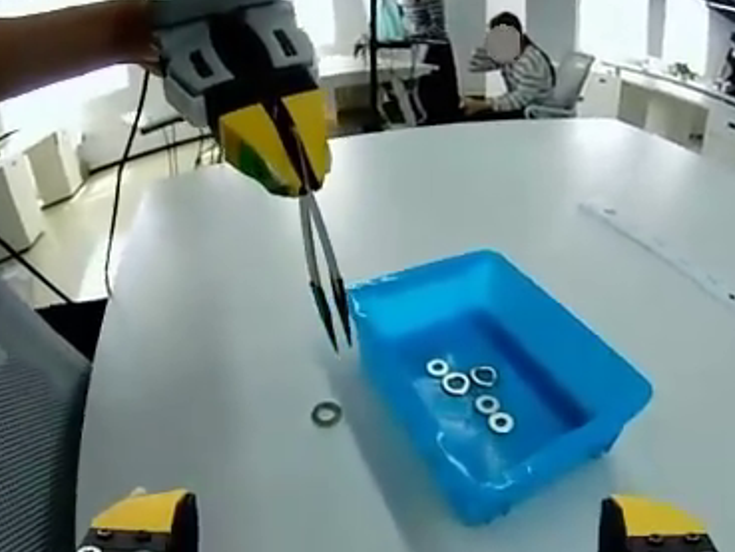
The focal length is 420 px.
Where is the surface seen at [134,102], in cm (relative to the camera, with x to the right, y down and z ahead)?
(-237.9, -179.0, 355.7)

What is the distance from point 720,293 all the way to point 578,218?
19.6 centimetres

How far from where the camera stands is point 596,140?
2.569 feet

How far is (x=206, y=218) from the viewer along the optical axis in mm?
533

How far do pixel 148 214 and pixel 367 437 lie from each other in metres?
0.52

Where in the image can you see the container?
(610, 405)

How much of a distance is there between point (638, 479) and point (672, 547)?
0.411ft

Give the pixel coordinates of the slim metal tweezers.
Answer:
(337, 291)

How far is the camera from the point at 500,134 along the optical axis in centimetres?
79.4

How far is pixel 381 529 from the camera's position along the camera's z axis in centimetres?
18.7

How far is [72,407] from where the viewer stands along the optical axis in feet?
0.89

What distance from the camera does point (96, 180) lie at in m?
3.62

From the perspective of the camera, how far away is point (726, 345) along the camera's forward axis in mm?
262

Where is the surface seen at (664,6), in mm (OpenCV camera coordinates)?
(3605, -3568, 3527)

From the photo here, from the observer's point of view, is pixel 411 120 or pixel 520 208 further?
pixel 411 120

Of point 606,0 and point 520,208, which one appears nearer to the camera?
point 520,208

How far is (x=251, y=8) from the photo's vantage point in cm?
19.8

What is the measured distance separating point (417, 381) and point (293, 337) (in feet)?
0.34

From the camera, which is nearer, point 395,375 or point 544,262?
point 395,375
